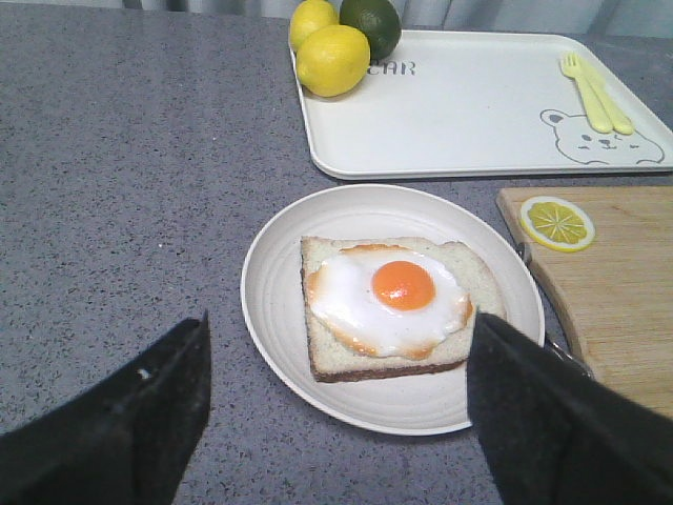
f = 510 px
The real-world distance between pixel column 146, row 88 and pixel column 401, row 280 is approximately 0.336 metres.
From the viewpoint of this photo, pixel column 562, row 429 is 0.077 metres away.
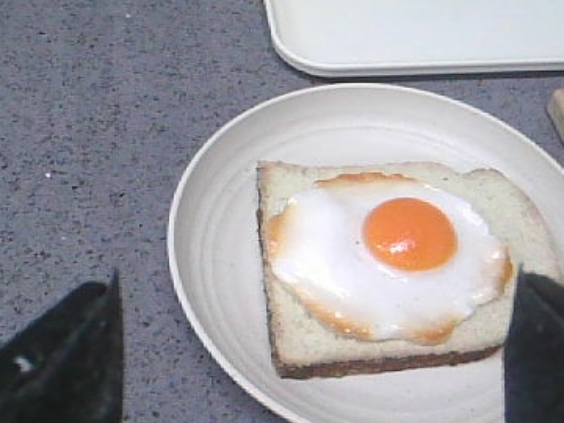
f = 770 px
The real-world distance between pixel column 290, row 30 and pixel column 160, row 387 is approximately 0.242 metres.
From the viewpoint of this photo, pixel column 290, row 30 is 0.467 metres away.
